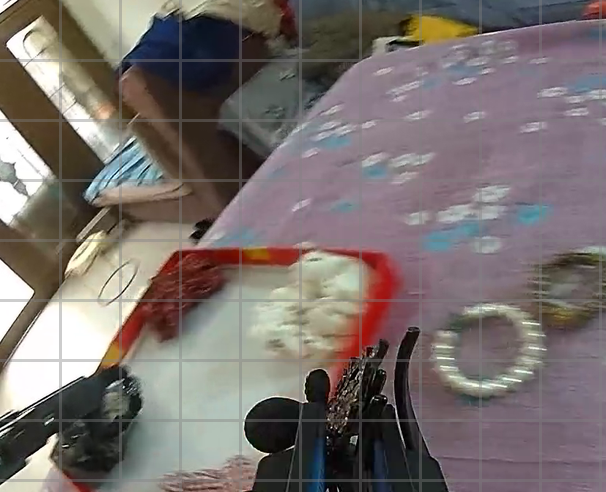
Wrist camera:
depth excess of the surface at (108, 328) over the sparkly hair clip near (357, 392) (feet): 7.1
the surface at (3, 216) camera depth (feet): 9.6
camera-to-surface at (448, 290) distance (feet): 1.0
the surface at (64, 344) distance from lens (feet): 8.2
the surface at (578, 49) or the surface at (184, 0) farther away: surface at (184, 0)
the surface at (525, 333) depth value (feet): 0.8
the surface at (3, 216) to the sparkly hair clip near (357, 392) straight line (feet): 12.1
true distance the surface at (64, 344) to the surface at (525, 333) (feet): 9.3
